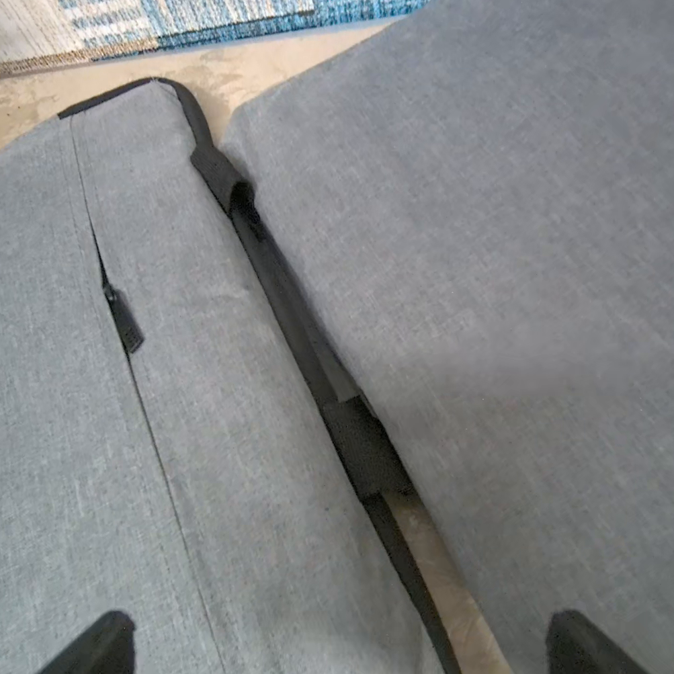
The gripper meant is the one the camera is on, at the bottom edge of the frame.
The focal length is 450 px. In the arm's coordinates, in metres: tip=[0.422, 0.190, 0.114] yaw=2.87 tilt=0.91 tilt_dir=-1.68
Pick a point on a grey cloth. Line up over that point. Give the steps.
Grey cloth: at (633, 232)
Spot straight below the gripper: (380, 632)
Offset right in the image ≈ 0.102 m
Offset up in the image ≈ 0.130 m
Image right, in the arm's axes = (cos(yaw), sin(yaw)) = (cos(2.87), sin(2.87)) = (-0.963, 0.268)
Image up, in the arm's axes = (-sin(yaw), cos(yaw)) = (-0.268, -0.963)
Move = offset right × image right + offset up × image up = 0.102 × (-0.963, 0.268) + 0.130 × (-0.268, -0.963) = (-0.133, -0.098) m
New position = tip + move = (0.422, 0.190) + (-0.133, -0.098) = (0.289, 0.092) m
Distance to move = √((-0.133)² + (-0.098)²) = 0.165 m
Lined up before the move (within 0.02 m)? 0.165 ≥ 0.02, so no
